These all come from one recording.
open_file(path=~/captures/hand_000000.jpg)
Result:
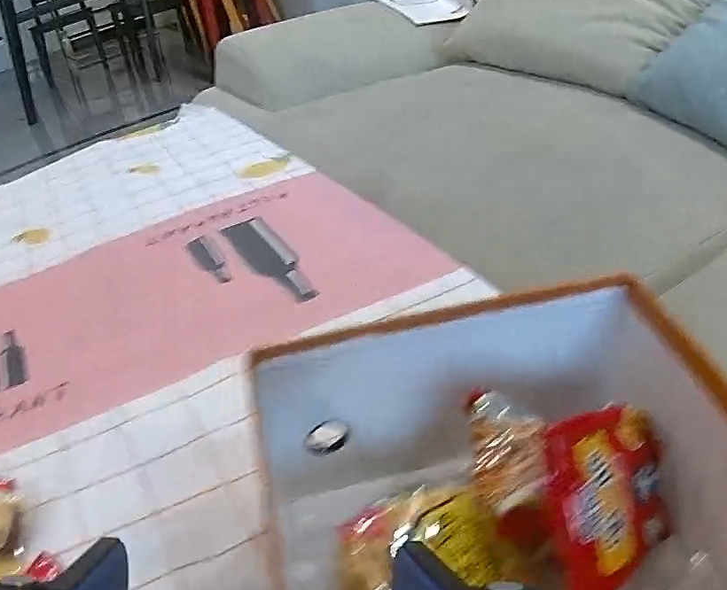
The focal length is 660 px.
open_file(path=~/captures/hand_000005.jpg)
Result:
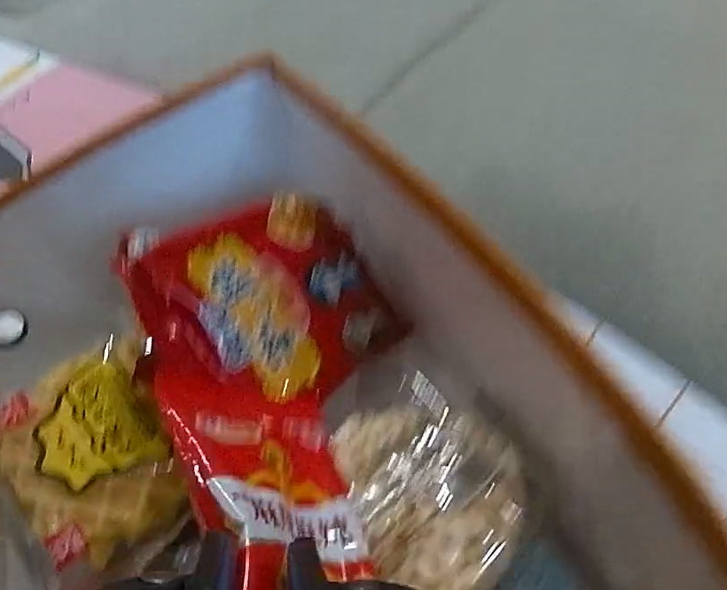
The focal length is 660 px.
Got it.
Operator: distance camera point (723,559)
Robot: 123 millimeters.
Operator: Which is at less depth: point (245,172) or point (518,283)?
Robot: Point (518,283).
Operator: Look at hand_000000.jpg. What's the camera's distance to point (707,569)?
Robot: 274 millimeters.
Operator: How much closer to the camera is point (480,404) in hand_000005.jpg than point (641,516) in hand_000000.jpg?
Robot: 70 millimeters.
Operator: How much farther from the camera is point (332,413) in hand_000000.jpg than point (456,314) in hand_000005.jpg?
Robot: 122 millimeters.
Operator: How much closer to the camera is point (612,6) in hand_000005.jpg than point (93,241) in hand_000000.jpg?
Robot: 247 millimeters.
